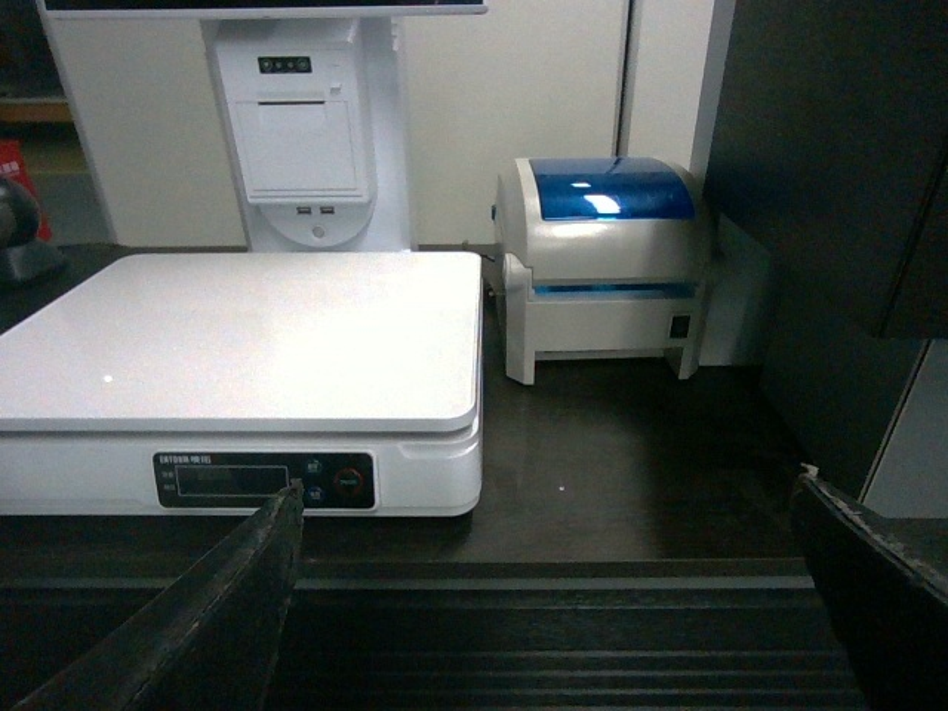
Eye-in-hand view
pointing line of jaws within 5 cm of the white-and-blue printer at 603,237
no

How far ahead along the tool axis is the white-and-blue printer at 603,237 from the TCP? Report lengths in centimetres. Leave out the unit.
39.0

